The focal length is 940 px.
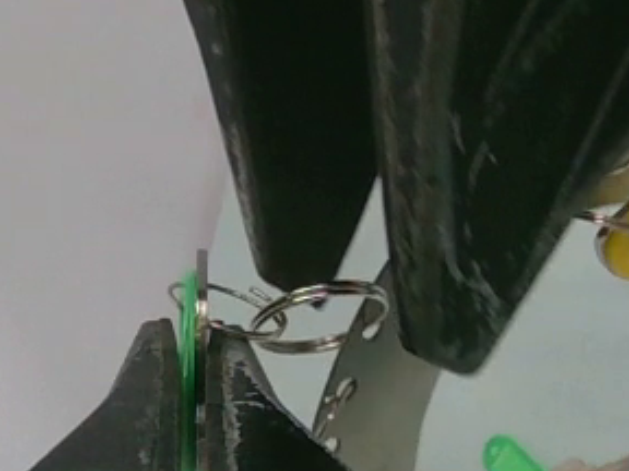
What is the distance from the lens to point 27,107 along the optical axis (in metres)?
0.706

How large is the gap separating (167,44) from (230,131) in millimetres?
672

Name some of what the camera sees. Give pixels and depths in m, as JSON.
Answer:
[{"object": "green-tagged key", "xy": [184, 404], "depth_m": 0.108}]

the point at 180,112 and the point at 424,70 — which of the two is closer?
the point at 424,70

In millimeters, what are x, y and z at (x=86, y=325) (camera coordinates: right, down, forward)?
(-183, 72, 730)

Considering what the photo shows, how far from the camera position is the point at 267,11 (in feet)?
0.441

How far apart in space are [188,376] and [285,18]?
0.176 ft

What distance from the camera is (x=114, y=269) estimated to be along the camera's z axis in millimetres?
746

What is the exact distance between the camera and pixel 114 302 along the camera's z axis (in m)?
0.745

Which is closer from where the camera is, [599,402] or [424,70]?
[424,70]

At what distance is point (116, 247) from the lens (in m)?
0.749

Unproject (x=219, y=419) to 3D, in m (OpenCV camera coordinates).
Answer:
(-0.011, 0.020, 0.103)

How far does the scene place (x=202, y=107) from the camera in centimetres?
80.2

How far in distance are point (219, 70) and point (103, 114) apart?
0.635 m

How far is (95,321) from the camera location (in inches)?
28.89

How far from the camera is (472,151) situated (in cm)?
11.4

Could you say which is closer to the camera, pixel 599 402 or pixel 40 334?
pixel 599 402

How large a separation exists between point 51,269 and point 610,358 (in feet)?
1.388
